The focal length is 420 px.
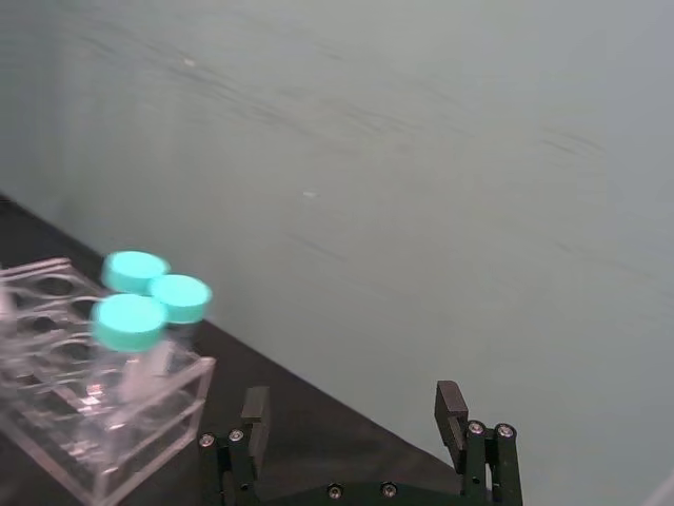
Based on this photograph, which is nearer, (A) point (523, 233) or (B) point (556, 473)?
(A) point (523, 233)

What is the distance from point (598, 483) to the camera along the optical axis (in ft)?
2.229

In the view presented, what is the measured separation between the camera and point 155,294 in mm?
236

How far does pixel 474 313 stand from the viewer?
68.8 cm

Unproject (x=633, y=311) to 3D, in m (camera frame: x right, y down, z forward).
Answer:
(0.427, 0.082, 0.589)

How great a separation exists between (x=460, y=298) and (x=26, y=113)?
1.100 meters

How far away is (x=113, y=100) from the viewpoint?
34.86 inches

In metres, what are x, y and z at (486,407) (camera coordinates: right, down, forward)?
(0.266, 0.270, 0.727)

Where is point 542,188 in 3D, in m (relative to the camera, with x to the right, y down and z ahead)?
(0.301, -0.096, 0.597)

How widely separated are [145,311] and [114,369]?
35 millimetres

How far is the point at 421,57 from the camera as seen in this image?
61.9 cm

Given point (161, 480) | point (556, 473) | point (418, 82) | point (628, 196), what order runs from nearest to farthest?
point (161, 480) < point (628, 196) < point (418, 82) < point (556, 473)

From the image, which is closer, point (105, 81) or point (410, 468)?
point (410, 468)

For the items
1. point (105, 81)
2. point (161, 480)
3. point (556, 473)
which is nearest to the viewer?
point (161, 480)

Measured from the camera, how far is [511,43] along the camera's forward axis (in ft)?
1.864

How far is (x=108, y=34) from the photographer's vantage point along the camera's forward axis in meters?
0.845

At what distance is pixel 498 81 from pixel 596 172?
18.5 cm

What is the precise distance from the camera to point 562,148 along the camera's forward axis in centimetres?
57.4

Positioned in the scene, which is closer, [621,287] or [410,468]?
[410,468]

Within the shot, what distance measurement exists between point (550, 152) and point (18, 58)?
116.2cm

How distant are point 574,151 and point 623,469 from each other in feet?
1.672

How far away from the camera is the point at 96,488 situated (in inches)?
9.12

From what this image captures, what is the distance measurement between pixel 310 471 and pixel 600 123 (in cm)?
55.7
